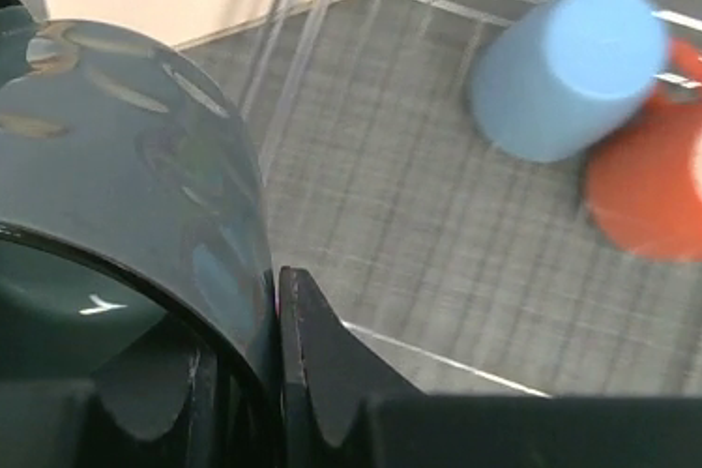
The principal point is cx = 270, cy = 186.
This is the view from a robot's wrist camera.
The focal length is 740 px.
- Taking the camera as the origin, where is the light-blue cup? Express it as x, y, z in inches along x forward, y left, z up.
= (12.2, -5.0, 1.9)
